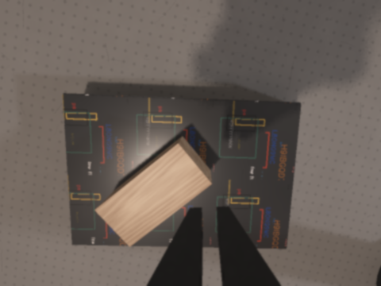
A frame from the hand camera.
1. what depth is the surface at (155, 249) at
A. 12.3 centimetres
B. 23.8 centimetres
B
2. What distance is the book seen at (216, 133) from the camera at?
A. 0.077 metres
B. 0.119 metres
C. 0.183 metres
C
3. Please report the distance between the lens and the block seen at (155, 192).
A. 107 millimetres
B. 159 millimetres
B
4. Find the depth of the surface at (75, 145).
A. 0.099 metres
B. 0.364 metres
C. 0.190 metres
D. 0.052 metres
C
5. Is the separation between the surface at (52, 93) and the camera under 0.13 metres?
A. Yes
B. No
B
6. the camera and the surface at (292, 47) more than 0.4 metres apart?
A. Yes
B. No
B
